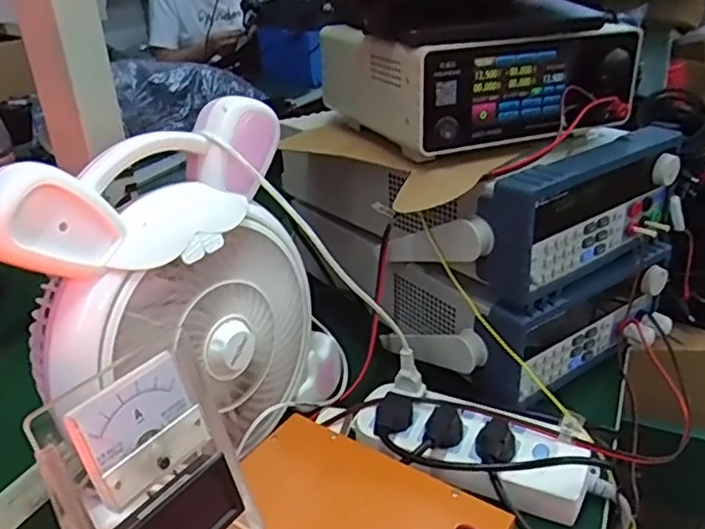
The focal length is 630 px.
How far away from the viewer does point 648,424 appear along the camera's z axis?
3.382 feet

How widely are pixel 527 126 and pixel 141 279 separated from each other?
1.109 ft

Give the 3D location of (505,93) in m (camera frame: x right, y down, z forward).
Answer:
(0.128, -0.143, 0.523)

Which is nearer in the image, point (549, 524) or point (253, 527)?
point (253, 527)

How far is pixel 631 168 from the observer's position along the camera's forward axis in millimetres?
540

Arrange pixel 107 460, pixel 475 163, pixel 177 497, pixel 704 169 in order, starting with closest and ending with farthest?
pixel 107 460, pixel 177 497, pixel 475 163, pixel 704 169

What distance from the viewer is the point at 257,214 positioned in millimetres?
471

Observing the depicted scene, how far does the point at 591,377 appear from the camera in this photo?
0.607 metres

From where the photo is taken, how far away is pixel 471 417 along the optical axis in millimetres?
517

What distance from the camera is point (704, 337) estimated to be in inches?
41.11

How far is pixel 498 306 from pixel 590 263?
10.2cm

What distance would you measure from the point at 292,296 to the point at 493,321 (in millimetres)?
172

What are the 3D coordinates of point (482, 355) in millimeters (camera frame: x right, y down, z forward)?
(114, 81, 553)

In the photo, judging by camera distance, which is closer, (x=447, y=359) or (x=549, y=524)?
(x=549, y=524)

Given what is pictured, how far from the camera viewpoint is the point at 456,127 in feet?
1.665

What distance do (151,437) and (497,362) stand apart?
0.318 meters

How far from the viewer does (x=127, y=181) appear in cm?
52.0

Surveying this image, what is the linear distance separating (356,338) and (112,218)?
34.0 centimetres

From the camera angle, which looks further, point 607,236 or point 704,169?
point 704,169

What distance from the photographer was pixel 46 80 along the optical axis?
46.4 cm

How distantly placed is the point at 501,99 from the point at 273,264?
234 mm

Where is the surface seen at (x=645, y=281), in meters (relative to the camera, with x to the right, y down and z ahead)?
(0.288, 0.017, 0.617)

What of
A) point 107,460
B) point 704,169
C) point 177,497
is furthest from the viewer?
point 704,169
